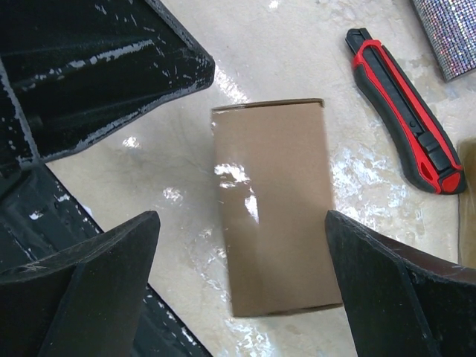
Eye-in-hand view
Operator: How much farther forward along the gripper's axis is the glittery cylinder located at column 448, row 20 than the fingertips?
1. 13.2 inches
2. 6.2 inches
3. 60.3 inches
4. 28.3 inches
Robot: 2. 6.2 inches
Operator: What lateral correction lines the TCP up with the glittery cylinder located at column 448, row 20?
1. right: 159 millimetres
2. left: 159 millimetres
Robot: 1. right: 159 millimetres
